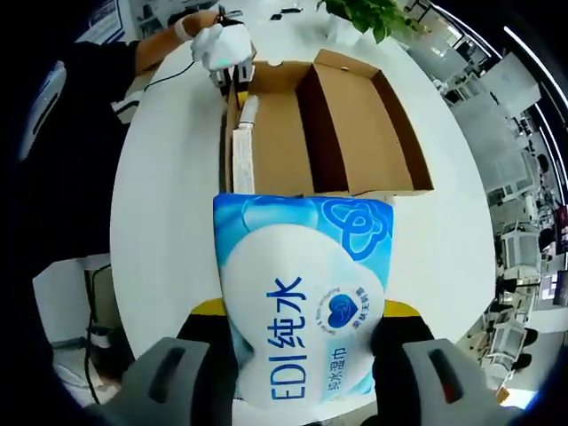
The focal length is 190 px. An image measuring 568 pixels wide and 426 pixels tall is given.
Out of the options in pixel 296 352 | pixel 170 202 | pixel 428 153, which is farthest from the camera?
pixel 428 153

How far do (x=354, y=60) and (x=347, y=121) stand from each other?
18.6 cm

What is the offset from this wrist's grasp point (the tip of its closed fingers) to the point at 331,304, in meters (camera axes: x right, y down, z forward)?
(0.003, -0.018, -0.056)

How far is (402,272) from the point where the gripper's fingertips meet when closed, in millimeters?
332

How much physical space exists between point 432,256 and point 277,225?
1.613 ft

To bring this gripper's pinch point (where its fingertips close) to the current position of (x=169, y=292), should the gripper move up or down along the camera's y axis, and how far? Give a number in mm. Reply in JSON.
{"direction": "down", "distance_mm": 80}

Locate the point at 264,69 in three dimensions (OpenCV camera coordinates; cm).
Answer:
(-6.8, -30.3, 29.6)

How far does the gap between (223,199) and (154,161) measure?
348mm

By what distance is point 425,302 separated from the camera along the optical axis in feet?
1.19

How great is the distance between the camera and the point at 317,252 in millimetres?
74

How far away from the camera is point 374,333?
0.241 ft

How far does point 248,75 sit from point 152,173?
265mm

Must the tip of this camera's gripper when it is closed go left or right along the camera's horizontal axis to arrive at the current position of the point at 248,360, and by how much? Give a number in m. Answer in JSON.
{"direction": "left", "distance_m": 0.034}

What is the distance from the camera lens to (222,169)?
0.32 meters

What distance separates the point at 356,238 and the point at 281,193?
266mm

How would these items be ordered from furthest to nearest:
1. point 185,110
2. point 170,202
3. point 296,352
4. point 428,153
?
1. point 428,153
2. point 185,110
3. point 170,202
4. point 296,352

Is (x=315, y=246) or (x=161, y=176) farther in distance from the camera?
(x=161, y=176)

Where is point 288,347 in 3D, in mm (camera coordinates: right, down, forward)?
(-3, 57, 67)

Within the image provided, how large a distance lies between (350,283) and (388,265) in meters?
0.02

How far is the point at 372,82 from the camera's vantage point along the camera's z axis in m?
0.35

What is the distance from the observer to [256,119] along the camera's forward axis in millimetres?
353

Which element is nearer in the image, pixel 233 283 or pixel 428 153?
pixel 233 283

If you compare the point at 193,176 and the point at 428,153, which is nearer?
the point at 193,176

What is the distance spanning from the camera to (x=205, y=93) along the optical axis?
13.59 inches

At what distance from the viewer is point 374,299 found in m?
0.08

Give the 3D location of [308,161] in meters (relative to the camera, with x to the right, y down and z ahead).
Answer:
(0.023, -0.109, 0.359)

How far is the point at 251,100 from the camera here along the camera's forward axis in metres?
0.33
